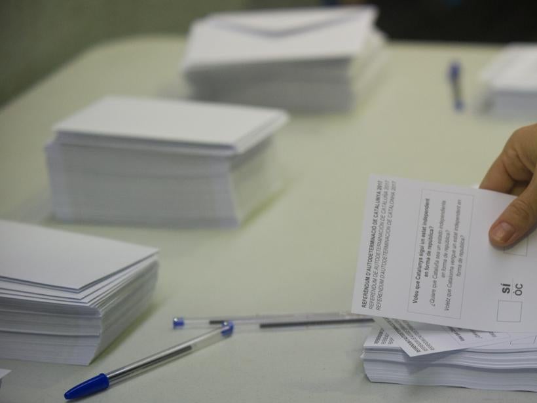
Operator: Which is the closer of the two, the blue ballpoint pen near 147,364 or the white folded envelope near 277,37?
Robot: That would be the blue ballpoint pen.
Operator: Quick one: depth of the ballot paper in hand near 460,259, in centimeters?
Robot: It's roughly 82.3 centimeters from the lens.
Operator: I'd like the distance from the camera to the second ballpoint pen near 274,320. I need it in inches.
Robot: Depth: 34.5 inches.
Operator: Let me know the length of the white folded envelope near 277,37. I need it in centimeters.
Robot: It's about 19.0 centimeters long.
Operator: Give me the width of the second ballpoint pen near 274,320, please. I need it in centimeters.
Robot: 0.8 centimeters
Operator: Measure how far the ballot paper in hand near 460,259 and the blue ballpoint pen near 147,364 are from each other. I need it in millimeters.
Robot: Close to 220 millimeters.
